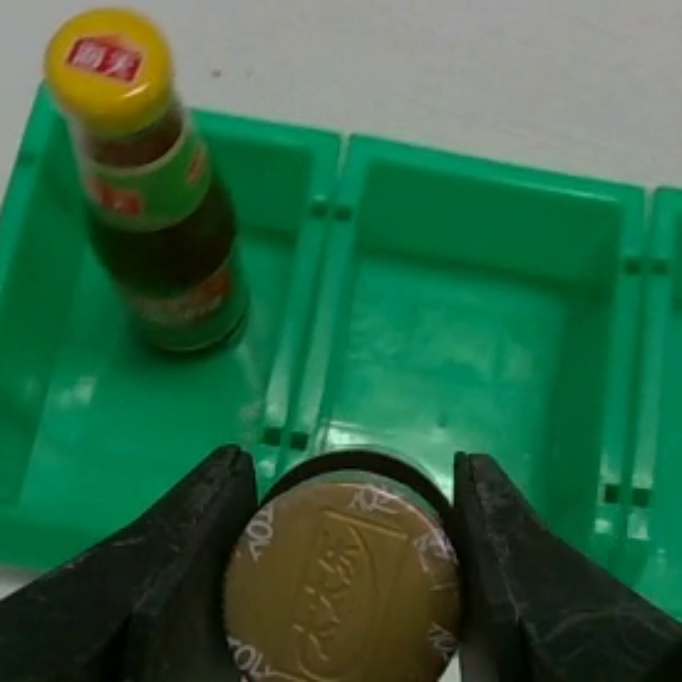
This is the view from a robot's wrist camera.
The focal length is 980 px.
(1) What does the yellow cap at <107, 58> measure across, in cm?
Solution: That'd be about 3.2 cm.
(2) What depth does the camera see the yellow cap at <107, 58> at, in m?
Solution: The depth is 0.251 m.
